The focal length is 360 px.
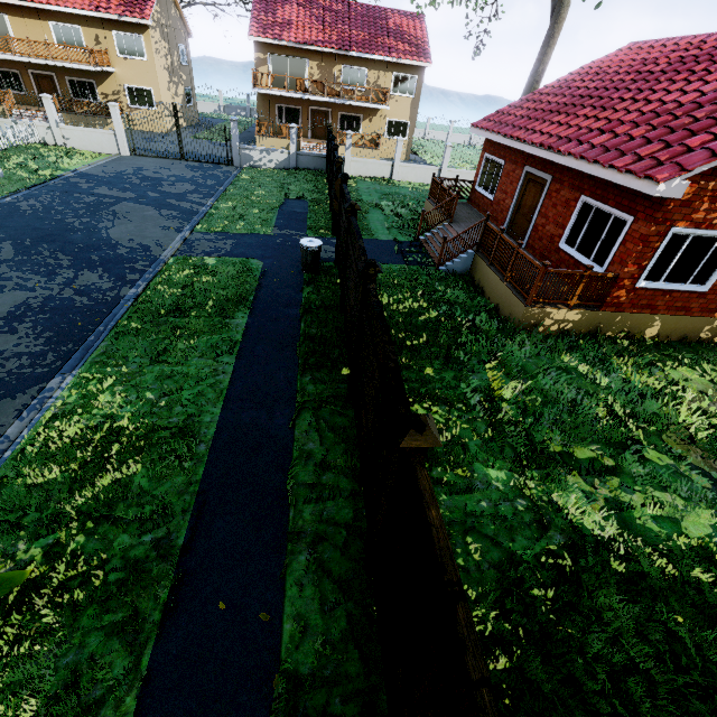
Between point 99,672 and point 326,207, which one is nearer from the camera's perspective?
point 99,672

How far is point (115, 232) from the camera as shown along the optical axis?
11.9 metres

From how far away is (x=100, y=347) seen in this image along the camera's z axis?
23.8ft

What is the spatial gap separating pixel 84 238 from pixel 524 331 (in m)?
13.3

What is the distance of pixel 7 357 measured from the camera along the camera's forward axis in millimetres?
6719

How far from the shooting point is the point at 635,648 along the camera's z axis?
12.4ft

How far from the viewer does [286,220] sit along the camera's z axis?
47.6 feet

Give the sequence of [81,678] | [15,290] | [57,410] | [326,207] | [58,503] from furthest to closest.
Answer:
[326,207] → [15,290] → [57,410] → [58,503] → [81,678]

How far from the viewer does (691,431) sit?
6898 millimetres

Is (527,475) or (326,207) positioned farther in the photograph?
(326,207)

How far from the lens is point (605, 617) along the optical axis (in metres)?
4.00

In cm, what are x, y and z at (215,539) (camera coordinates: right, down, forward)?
(-177, 224, 444)

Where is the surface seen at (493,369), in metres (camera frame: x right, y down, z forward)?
(2.91, 0.23, 7.73)

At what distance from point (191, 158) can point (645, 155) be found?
23722mm

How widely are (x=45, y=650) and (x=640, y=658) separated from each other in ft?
19.7

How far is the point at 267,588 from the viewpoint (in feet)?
13.4

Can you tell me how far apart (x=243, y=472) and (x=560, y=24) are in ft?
107

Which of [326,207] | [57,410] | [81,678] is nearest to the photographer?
[81,678]

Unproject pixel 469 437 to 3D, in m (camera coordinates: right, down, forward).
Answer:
(1.90, 1.35, 6.11)

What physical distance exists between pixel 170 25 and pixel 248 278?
33417mm

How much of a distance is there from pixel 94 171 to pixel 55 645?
20.8 metres

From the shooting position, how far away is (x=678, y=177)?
679cm

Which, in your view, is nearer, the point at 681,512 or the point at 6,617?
the point at 6,617
